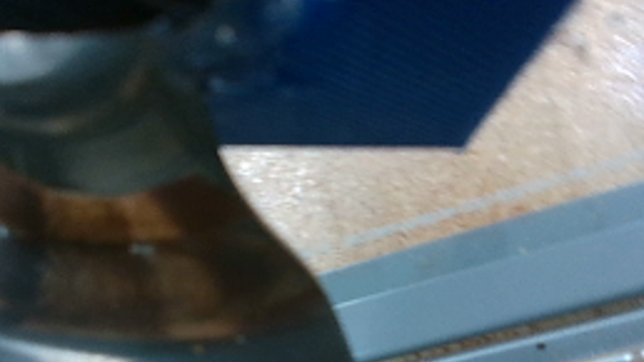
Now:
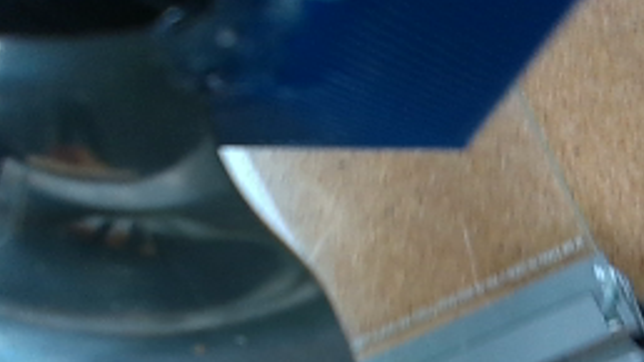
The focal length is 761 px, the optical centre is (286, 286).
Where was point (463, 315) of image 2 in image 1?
[528, 211]
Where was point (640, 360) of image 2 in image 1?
out of view
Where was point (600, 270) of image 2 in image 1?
out of view
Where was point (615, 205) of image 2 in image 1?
out of view
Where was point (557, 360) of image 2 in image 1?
out of view
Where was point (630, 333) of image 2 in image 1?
out of view
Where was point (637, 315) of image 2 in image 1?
out of view
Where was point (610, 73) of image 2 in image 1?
out of view
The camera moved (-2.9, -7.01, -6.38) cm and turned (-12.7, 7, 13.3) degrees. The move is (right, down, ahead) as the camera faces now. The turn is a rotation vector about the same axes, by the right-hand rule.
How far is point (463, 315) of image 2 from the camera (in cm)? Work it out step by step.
In image 1: (528, 211)
Lens distortion: small
With the camera's turn undone = (528, 211) rotated by (12.7, -7, -13.3) degrees = (396, -5)
Disparity in y = -5 - 315 = -320 px
Pixels from centre = -5 - 286 = -291 px
Depth = (focal length × move down - pixels from centre × move ahead) / disparity = (761 × (-7.01) - (-291) × (-6.38)) / (-320) = (-5334.61 - 1856.58) / (-320) = -7191.19 / (-320) = 22.5 cm
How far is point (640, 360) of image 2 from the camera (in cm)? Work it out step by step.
In image 1: out of view, so can't triangulate
Depth by eye ≈ 20.8 cm
